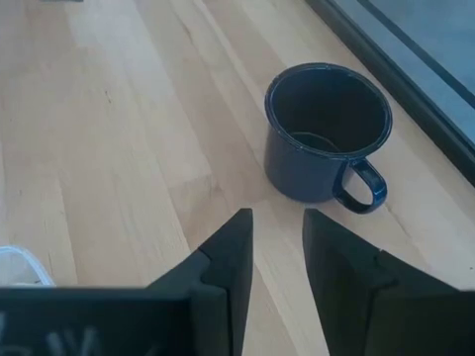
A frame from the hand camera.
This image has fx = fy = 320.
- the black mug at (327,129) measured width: 0.09 meters
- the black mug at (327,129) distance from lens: 0.33 meters
